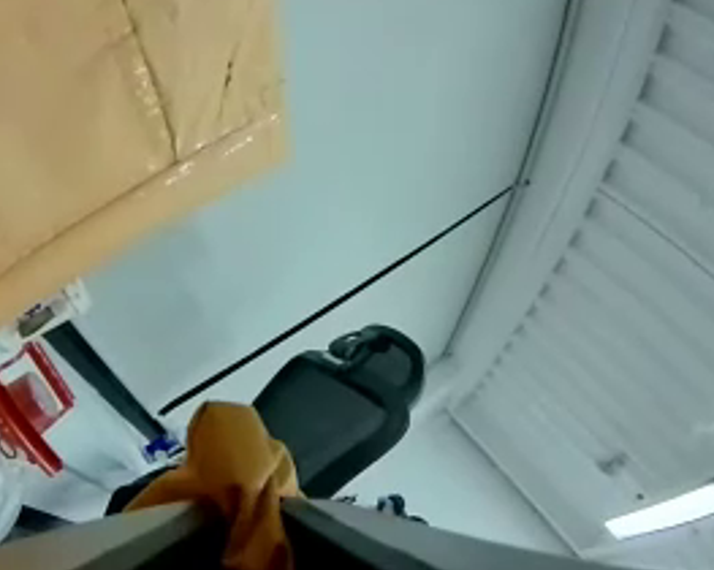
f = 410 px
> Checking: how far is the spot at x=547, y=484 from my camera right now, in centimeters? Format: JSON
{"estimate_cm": 369.6}
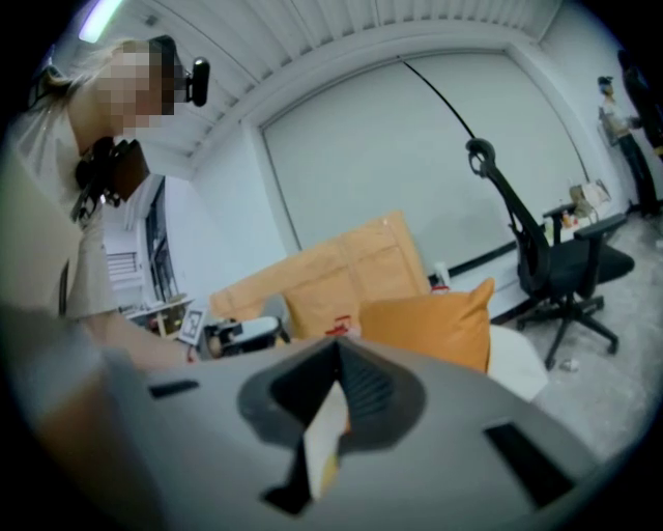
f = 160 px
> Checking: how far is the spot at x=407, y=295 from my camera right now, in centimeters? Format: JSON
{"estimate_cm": 86.2}
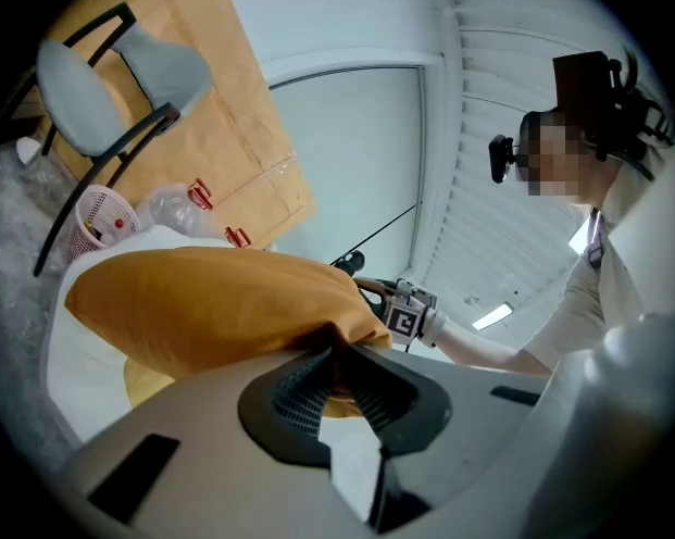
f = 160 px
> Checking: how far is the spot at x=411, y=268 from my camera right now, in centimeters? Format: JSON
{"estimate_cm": 361.3}
